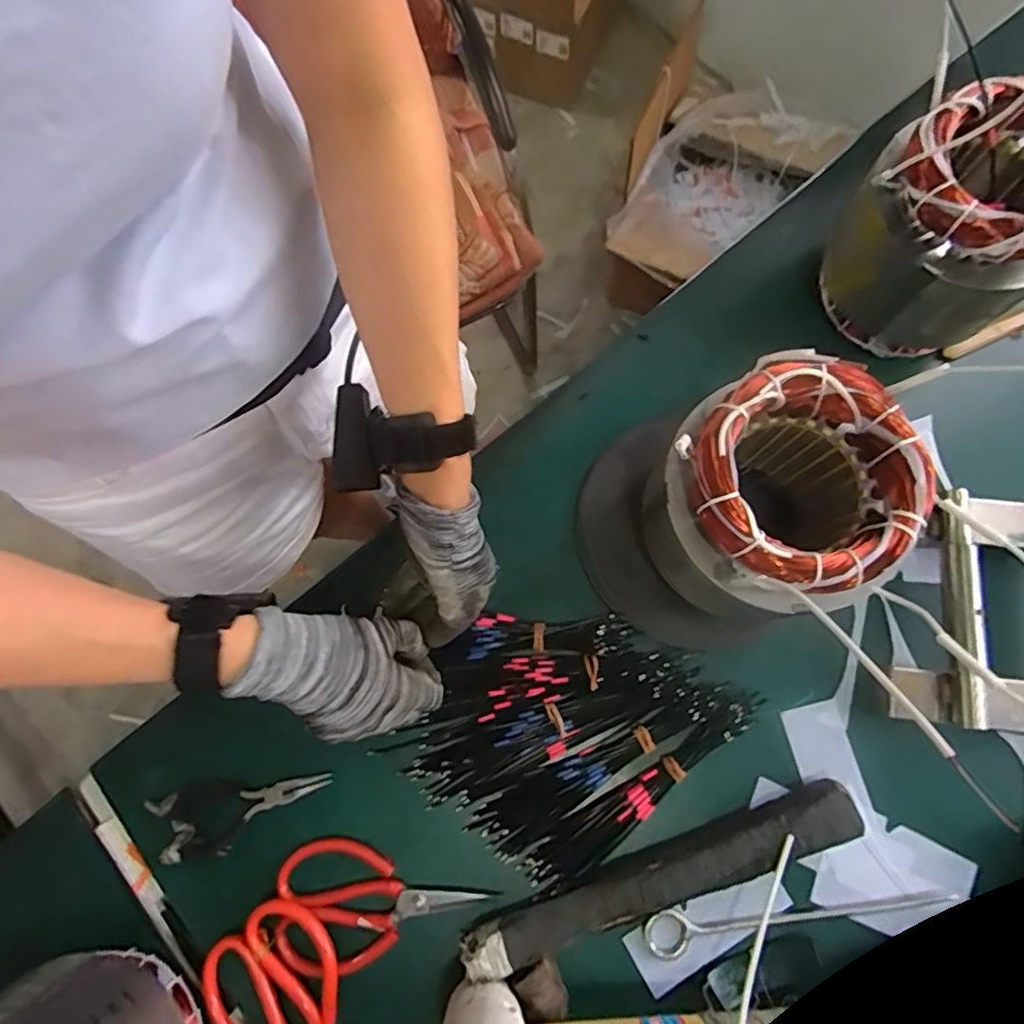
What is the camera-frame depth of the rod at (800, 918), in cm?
43.2
